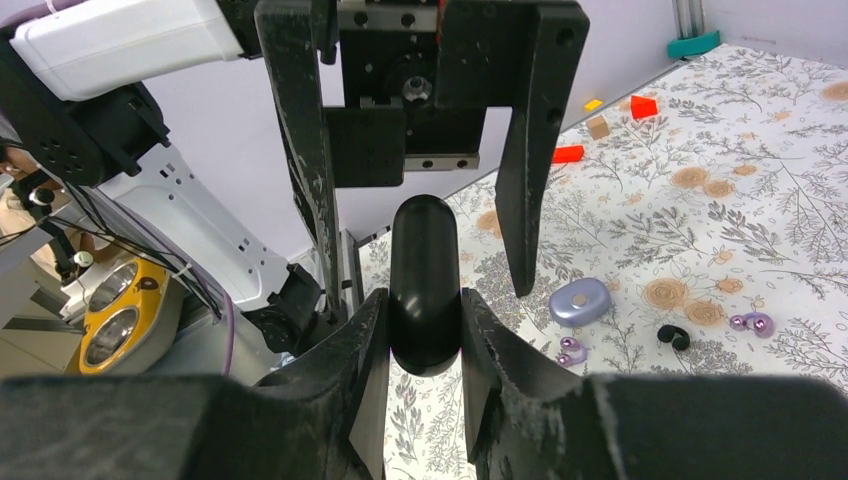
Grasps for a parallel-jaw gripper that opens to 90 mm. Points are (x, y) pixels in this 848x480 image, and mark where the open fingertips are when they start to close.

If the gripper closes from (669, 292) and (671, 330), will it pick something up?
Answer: No

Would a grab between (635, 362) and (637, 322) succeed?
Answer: No

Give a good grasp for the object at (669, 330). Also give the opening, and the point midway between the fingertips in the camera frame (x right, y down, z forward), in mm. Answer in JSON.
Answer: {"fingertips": [[662, 354], [688, 323]], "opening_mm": 41, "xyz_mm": [226, 86, 393]}

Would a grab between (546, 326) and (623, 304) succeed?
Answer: Yes

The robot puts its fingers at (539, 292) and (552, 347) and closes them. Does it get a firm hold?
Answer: No

